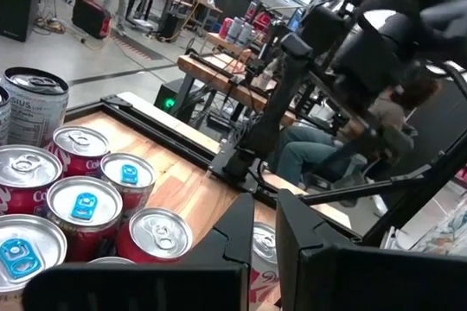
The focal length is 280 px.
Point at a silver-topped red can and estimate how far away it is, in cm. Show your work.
Location: (155, 237)
Opposite edges: (118, 235), (192, 235)
Apparent span = 192 − 118 = 74 px
True span ≈ 6.1 cm
Depth = focal length × true span / apparent span = 280 × 6.1 / 74 = 23.1 cm
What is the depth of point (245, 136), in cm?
64.2
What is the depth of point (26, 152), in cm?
23.7
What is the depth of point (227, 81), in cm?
167.0
